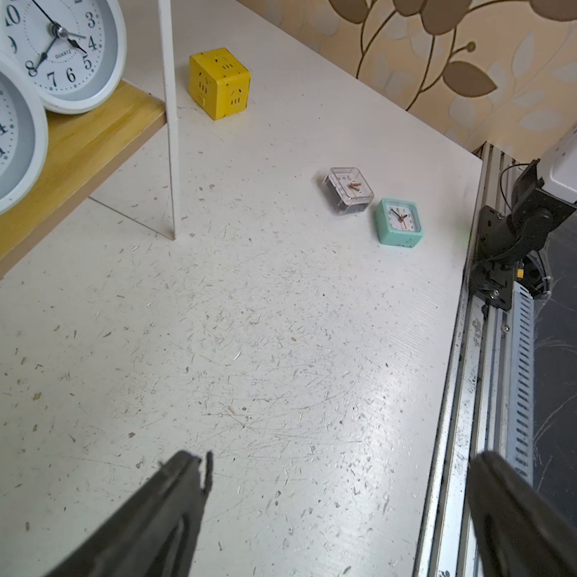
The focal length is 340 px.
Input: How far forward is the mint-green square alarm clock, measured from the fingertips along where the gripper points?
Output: 0.412 metres
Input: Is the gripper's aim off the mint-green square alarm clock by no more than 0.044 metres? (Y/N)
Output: N
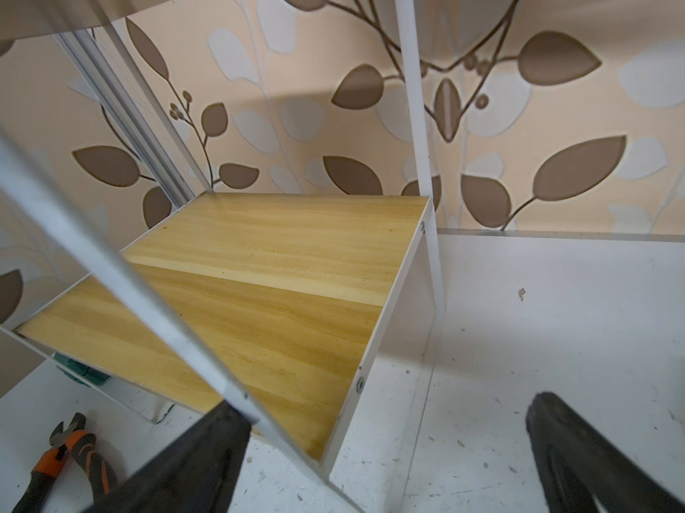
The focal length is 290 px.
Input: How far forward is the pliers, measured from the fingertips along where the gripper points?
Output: 0.127 metres
